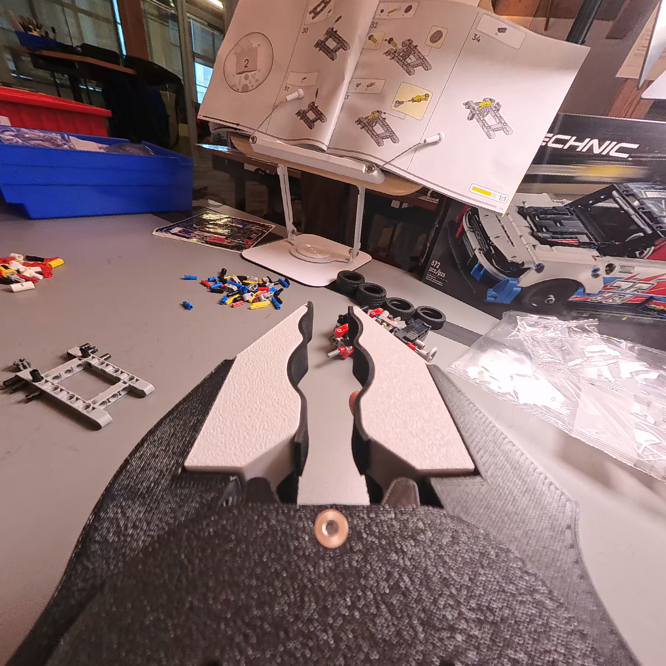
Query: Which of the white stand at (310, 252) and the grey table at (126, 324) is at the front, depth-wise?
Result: The grey table
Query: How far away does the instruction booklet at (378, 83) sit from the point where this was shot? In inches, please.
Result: 13.9 inches
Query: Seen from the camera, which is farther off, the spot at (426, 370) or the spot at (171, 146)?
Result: The spot at (171, 146)
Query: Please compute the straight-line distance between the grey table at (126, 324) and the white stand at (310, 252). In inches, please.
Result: 12.4 inches
